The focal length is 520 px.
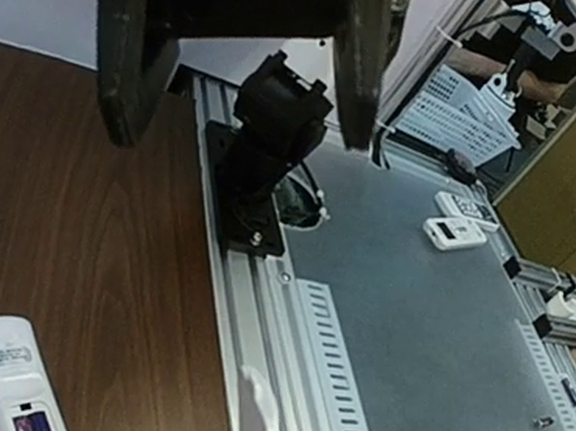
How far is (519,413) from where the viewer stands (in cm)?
54.3

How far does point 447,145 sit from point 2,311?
2.850ft

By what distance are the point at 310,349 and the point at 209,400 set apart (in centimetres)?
11.8

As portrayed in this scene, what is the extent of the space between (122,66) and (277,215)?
0.473 m

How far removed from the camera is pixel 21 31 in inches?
23.14

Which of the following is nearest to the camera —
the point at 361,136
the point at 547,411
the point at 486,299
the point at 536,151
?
the point at 361,136

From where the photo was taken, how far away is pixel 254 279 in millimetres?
483

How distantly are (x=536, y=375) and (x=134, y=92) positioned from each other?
673 mm

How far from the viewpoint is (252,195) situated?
0.539 metres

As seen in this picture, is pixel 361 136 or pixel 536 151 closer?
pixel 361 136

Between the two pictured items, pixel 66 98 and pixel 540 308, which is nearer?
pixel 66 98

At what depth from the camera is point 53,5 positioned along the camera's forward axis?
1.891 feet

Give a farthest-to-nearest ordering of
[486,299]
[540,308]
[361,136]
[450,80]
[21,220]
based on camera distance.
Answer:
[450,80] > [540,308] > [486,299] > [21,220] > [361,136]

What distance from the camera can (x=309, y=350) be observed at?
45.2 centimetres

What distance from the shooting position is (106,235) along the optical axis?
0.426m

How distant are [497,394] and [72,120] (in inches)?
21.87

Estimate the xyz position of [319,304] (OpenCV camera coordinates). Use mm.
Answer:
(31, 86, 502)

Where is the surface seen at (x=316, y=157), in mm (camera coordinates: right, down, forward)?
(39, -78, 704)

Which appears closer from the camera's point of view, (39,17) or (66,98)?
(66,98)

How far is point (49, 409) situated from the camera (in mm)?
279

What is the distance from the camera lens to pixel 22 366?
0.942ft

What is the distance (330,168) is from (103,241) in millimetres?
361

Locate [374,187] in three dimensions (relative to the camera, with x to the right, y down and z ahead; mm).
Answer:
(121, -39, 727)
